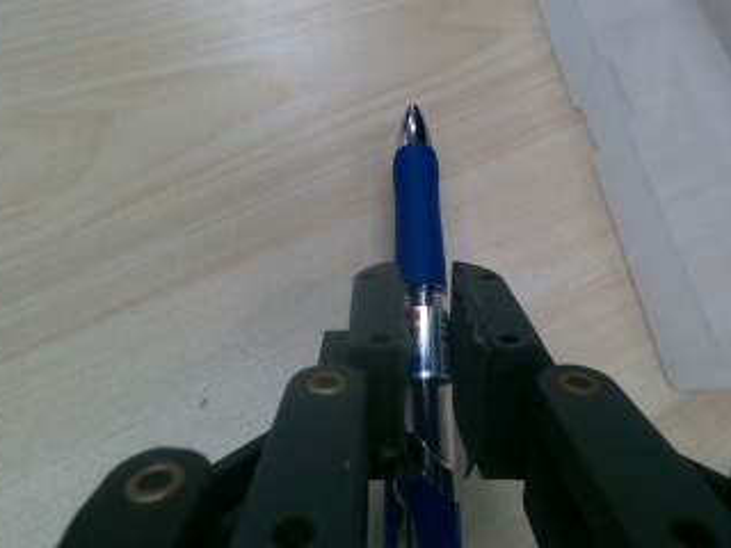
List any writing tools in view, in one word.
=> Pen
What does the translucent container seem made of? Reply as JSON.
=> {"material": "plastic"}
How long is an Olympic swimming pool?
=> An Olympic swimming pool is 50 metres long.
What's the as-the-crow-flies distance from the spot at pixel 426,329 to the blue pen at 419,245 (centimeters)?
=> 1.9 cm
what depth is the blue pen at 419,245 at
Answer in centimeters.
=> 10.4 cm
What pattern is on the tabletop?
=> Pale wood grain
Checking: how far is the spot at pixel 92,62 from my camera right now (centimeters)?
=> 15.7 cm
